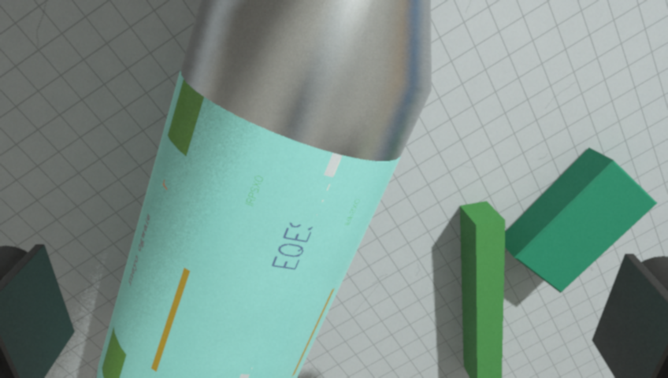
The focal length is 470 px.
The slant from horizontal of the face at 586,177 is 90°.
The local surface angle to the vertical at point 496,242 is 90°.
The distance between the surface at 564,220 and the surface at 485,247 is 3 cm.
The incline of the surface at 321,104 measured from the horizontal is 2°.
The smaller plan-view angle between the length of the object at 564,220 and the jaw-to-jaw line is 52°.
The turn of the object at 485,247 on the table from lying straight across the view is 82°.
